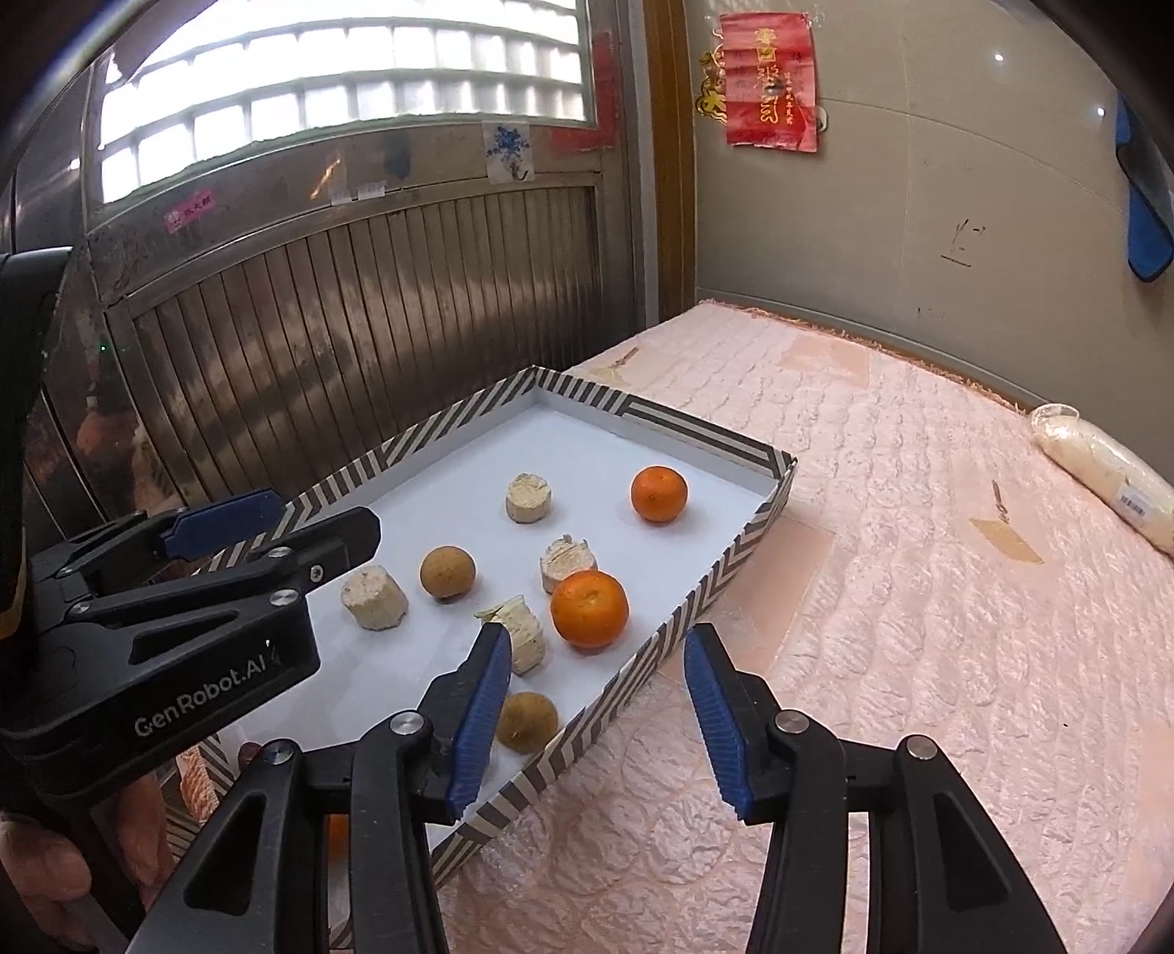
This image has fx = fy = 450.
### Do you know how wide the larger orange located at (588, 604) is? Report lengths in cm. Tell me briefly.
3.3 centimetres

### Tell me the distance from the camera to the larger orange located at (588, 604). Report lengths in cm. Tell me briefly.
Roughly 18.5 centimetres from the viewpoint.

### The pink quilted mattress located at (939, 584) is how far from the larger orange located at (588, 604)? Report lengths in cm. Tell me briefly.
Looks like 21.1 centimetres.

